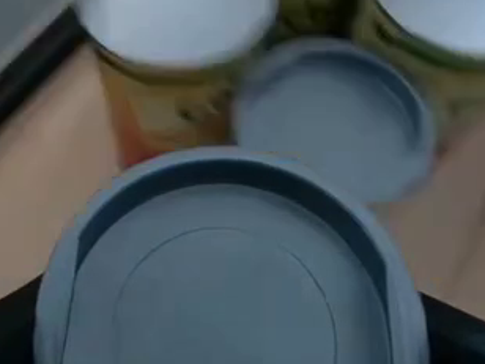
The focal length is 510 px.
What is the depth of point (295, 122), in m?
0.17
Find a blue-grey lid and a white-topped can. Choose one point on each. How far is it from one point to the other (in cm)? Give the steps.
Blue-grey lid: at (232, 333), depth ~ 8.9 cm
White-topped can: at (177, 10), depth ~ 17.0 cm
Offset in the image plane ~ 8.9 cm
Depth offset = 17.0 - 8.9 = 8.1 cm
Distance = sqrt(offset in the image plane**2 + depth offset**2) = sqrt(8.9**2 + 8.1**2) = 12.0 cm
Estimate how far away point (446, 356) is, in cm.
7.7
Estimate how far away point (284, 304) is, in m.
0.09
